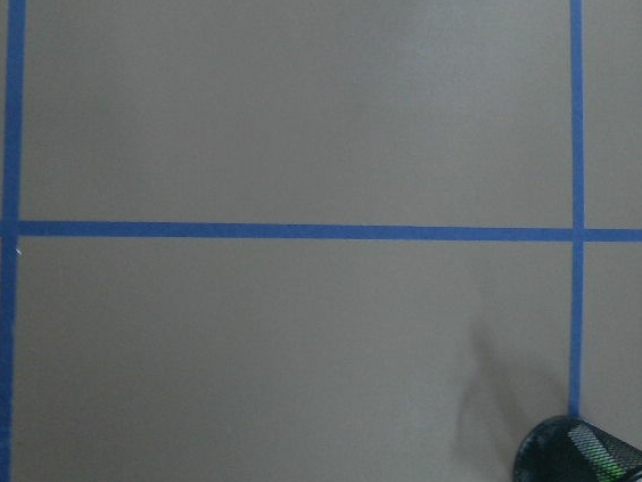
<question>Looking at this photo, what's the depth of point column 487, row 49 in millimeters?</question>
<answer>391 mm</answer>
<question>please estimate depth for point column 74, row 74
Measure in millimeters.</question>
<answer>337 mm</answer>
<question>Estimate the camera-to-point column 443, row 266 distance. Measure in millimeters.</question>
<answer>386 mm</answer>
